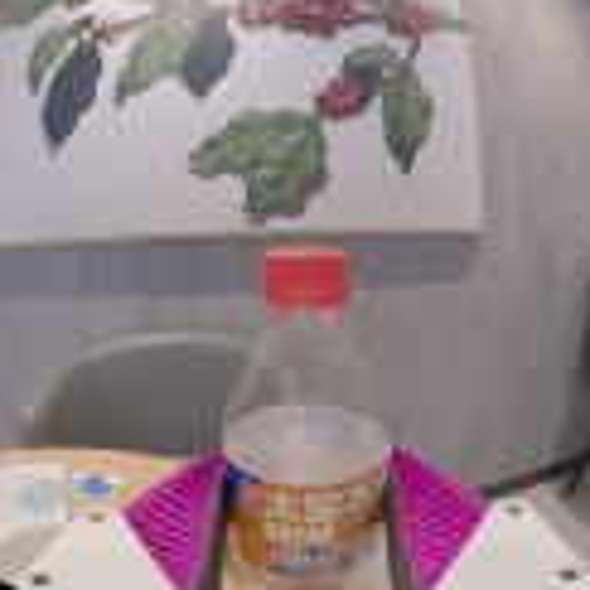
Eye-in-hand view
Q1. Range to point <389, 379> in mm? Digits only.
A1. 1286

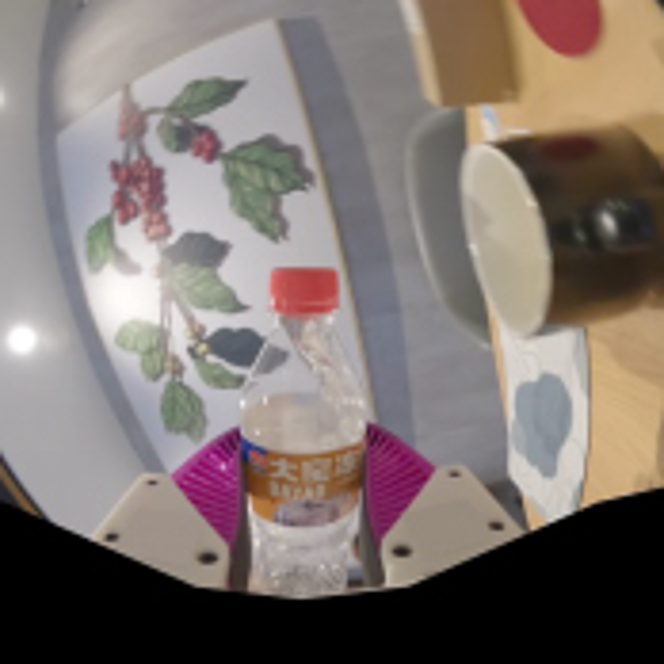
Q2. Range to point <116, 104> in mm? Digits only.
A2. 942

